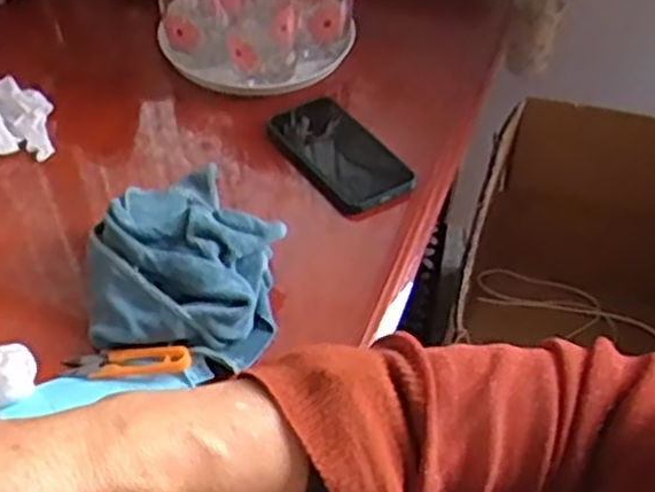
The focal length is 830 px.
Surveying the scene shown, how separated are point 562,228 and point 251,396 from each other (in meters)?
0.70

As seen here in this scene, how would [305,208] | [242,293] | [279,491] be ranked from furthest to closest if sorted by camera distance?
[305,208], [242,293], [279,491]

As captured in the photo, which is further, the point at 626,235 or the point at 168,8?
the point at 626,235

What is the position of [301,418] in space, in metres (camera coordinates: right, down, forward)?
(-0.009, 0.061, 0.289)

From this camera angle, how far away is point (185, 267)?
22.17 inches

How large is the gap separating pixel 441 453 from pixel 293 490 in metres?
0.06

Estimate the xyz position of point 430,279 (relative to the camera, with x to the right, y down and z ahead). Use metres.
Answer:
(0.122, 0.040, 0.986)

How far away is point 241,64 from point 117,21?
20.9 cm

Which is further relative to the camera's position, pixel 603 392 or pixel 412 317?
pixel 412 317

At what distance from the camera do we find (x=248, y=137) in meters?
0.83

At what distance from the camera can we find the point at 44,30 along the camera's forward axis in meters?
0.91

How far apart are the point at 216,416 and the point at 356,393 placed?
51 mm

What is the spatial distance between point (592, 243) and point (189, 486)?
74.1cm

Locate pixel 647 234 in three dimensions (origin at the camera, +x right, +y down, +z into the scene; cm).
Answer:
(34.0, -1.1, 90.2)

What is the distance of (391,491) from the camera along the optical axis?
29.5 centimetres

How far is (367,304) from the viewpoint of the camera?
622mm

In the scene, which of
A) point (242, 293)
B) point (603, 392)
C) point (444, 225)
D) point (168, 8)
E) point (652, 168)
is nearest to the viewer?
point (603, 392)

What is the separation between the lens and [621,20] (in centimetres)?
104.6

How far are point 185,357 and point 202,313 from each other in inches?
1.22

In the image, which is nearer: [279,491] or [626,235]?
[279,491]

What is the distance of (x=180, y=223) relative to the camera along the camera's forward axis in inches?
22.99

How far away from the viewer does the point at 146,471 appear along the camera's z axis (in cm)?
26.2

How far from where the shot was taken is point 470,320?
946 mm
